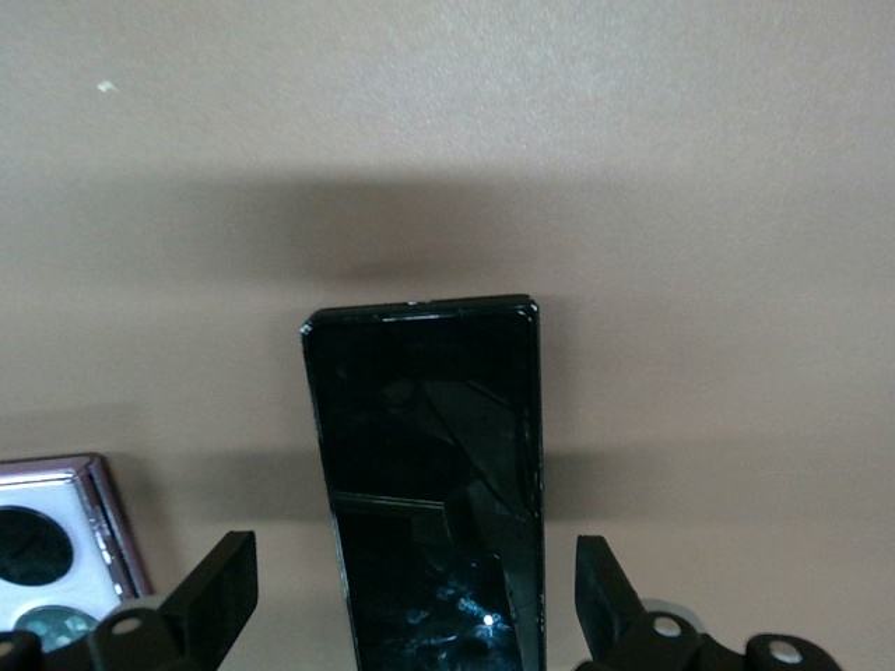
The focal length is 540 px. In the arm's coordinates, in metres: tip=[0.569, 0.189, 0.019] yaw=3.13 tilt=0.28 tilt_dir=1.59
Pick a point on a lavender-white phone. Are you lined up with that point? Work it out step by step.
Lavender-white phone: at (56, 538)
Spot straight below the gripper: (419, 521)
Gap right in the picture ≈ -0.118 m
Gap up in the picture ≈ -0.003 m
Picture right, in the arm's axes = (cos(yaw), sin(yaw)) = (cos(3.13), sin(3.13)) = (-1.000, 0.012)
Picture up, in the arm's axes = (-sin(yaw), cos(yaw)) = (-0.012, -1.000)
Move = gap right × picture right + gap up × picture up = -0.118 × (-1.000, 0.012) + (-0.003) × (-0.012, -1.000) = (0.118, 0.002) m
Target = tip + move = (0.569, 0.189) + (0.118, 0.002) = (0.687, 0.191) m
Distance to move = √(0.118² + 0.002²) = 0.118 m
Lined up (within 0.02 m)? 0.118 ≥ 0.02, so no
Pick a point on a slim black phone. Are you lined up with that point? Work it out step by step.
Slim black phone: at (427, 462)
Spot straight below the gripper: (419, 521)
Gap right in the picture ≈ 0.003 m
Gap up in the picture ≈ 0.022 m
Picture right, in the arm's axes = (cos(yaw), sin(yaw)) = (cos(3.13), sin(3.13)) = (-1.000, 0.012)
Picture up, in the arm's axes = (-sin(yaw), cos(yaw)) = (-0.012, -1.000)
Move = gap right × picture right + gap up × picture up = 0.003 × (-1.000, 0.012) + 0.022 × (-0.012, -1.000) = (-0.003, -0.022) m
Target = tip + move = (0.569, 0.189) + (-0.003, -0.022) = (0.566, 0.167) m
Distance to move = √((-0.003)² + (-0.022)²) = 0.022 m
Lined up (within 0.02 m)? 0.022 ≥ 0.02, so no
